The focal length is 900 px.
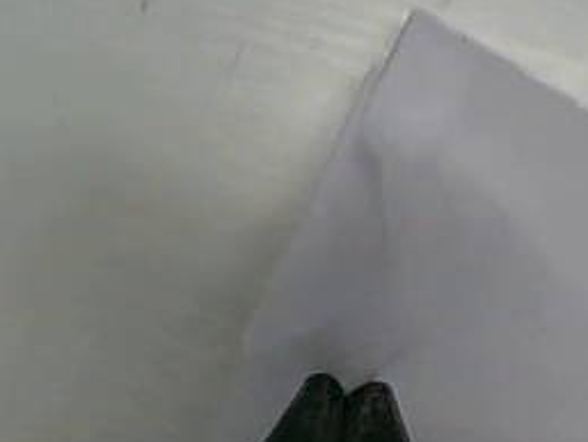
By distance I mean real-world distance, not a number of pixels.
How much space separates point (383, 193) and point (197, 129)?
47mm

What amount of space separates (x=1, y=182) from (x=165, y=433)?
0.238 ft

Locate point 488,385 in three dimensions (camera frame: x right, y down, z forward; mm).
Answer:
(47, 40, 212)

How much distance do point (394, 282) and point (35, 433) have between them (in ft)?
0.32

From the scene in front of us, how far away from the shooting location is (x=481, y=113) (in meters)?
0.21

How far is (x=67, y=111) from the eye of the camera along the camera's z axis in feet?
0.73

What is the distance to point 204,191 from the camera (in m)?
0.22

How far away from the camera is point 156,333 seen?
22.2cm

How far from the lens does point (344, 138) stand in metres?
0.22

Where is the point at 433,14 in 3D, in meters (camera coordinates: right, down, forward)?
(0.033, -0.048, 0.214)

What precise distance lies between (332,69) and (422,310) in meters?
0.06

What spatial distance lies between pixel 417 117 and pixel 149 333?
83 millimetres

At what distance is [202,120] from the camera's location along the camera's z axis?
21.9 cm

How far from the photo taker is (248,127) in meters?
0.22

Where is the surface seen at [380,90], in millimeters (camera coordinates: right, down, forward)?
(21, -30, 214)

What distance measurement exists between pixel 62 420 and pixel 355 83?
0.358ft

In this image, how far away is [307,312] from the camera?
21.7 cm

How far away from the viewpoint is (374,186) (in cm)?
21.5
